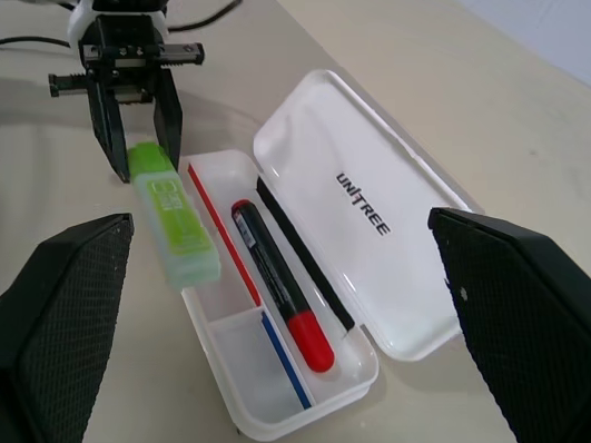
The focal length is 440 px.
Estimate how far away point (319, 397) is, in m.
0.24
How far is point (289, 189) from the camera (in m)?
0.33
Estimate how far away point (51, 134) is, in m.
0.36
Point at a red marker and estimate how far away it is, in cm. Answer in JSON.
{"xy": [282, 285], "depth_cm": 27.9}
